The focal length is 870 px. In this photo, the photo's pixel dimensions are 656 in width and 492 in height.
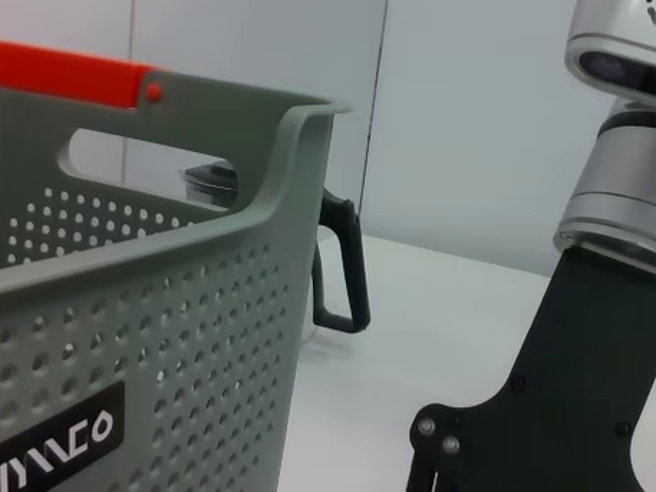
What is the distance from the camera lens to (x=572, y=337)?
29.1 centimetres

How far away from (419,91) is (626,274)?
680 mm

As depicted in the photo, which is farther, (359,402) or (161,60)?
(161,60)

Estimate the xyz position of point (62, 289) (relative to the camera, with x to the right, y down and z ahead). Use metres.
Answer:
(-0.068, 0.011, 0.229)

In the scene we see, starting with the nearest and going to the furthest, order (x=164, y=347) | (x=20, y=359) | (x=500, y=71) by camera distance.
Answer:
(x=20, y=359), (x=164, y=347), (x=500, y=71)

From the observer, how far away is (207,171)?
1.934ft

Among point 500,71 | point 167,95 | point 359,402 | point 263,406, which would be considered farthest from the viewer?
point 500,71

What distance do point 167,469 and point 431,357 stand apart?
1.173ft

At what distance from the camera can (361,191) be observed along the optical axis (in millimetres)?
993

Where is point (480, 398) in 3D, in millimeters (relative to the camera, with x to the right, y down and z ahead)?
(99, 99, 570)

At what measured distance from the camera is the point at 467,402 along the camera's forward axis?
1.839 ft

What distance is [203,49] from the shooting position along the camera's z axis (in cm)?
69.7

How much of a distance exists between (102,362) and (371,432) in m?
0.279

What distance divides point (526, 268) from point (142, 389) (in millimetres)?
720

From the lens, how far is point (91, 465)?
258 mm

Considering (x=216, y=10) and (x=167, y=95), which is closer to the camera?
(x=167, y=95)

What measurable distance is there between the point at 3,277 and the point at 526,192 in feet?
2.527

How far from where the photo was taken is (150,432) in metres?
0.281

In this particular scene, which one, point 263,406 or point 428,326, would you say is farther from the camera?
point 428,326

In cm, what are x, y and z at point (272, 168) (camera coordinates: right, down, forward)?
(-2.0, -2.8, 31.2)

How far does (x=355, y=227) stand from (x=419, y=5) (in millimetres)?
432

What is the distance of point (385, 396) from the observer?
1.820 feet

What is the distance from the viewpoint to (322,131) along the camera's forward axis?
34.5 centimetres
